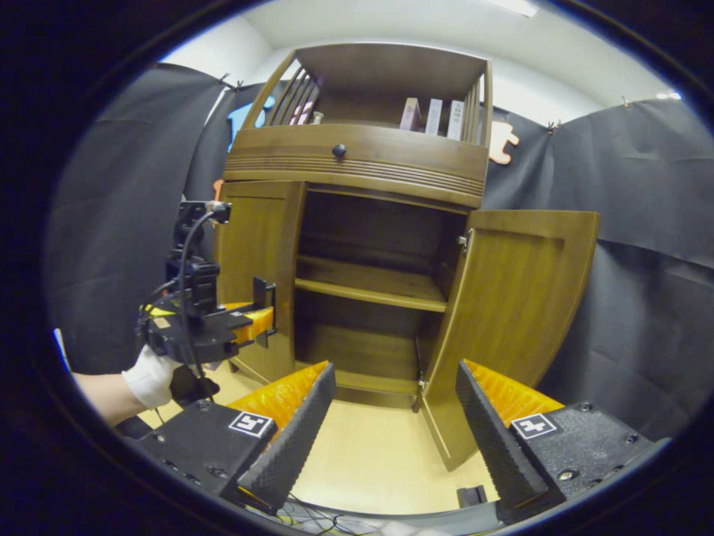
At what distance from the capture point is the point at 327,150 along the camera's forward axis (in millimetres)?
408

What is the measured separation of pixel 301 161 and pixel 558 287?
1.550ft

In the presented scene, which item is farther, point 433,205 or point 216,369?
point 216,369

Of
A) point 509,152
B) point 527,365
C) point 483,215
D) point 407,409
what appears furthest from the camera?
point 509,152

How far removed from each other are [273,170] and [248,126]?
184 millimetres

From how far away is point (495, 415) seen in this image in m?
0.068

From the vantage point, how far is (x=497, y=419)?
0.065 metres

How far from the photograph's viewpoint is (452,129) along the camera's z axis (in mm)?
520

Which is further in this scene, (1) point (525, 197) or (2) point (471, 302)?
(1) point (525, 197)

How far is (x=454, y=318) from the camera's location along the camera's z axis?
1.306 ft

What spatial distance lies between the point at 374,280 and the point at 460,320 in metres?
0.241

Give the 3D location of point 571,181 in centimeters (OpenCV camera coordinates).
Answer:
(90.2, -45.1, 64.6)

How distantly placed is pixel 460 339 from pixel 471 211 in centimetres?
26.1

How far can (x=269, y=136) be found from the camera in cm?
41.8

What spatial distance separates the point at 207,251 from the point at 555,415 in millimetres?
1100

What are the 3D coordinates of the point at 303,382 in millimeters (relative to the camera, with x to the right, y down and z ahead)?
(-32, 71, 116)

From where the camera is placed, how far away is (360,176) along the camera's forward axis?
40.8 centimetres

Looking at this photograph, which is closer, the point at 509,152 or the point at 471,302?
the point at 471,302

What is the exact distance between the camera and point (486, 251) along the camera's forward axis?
31.7cm

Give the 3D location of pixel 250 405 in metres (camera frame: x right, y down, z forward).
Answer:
(-0.054, 0.071, 0.085)

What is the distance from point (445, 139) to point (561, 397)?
3.310 feet

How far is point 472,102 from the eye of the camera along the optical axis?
45.2 cm

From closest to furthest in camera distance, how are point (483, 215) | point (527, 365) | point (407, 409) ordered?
point (527, 365), point (483, 215), point (407, 409)
